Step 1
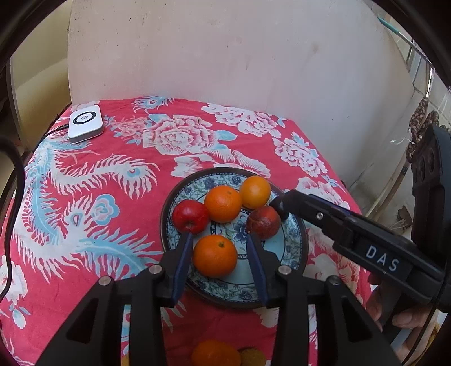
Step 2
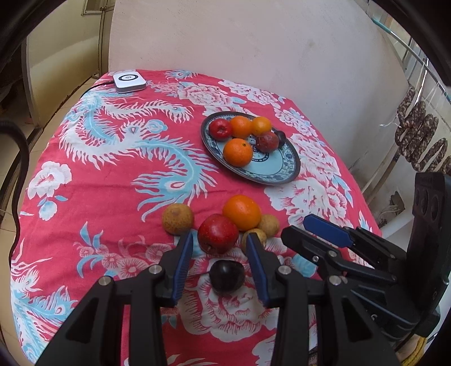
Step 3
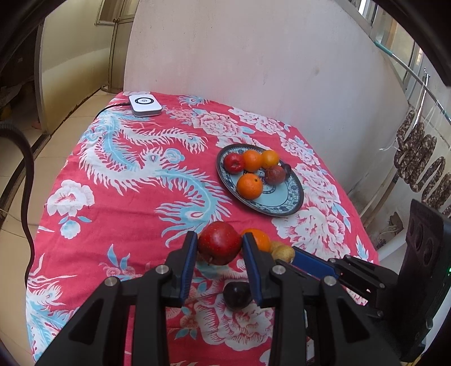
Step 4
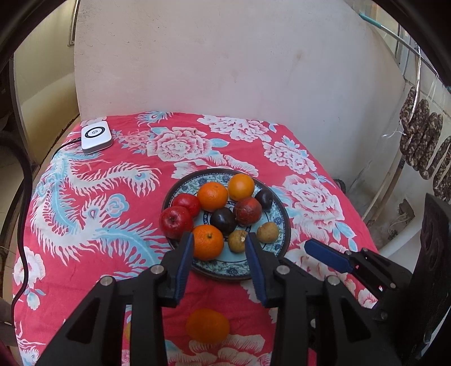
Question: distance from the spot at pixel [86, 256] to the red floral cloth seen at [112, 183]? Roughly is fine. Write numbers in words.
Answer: Four inches.

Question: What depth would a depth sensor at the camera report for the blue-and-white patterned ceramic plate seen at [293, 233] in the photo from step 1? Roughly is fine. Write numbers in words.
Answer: Seven inches.

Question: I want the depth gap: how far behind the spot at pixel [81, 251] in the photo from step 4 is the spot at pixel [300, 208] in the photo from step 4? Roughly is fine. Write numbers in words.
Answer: Four inches.

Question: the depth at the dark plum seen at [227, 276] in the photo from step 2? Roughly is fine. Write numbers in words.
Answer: Four inches.

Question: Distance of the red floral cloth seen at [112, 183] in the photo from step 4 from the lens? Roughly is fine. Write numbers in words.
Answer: Eight inches.

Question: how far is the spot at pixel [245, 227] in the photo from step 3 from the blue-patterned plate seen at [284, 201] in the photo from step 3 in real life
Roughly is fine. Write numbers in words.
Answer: Four inches.

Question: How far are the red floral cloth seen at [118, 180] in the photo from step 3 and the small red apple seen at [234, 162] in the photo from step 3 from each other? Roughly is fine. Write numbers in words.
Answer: Six inches.

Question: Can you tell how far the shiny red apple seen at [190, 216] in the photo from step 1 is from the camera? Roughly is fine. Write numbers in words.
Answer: Five inches.

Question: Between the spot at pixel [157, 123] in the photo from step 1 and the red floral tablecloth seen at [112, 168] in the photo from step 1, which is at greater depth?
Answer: The spot at pixel [157, 123] in the photo from step 1.

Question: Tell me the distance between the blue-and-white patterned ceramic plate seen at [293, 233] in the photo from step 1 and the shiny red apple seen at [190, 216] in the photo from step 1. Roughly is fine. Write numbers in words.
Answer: Four inches.

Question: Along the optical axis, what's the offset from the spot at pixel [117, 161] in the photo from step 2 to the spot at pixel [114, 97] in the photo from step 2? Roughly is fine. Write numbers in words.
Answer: Three inches.

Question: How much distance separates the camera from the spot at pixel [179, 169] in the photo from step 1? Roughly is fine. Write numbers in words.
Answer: Eight inches.

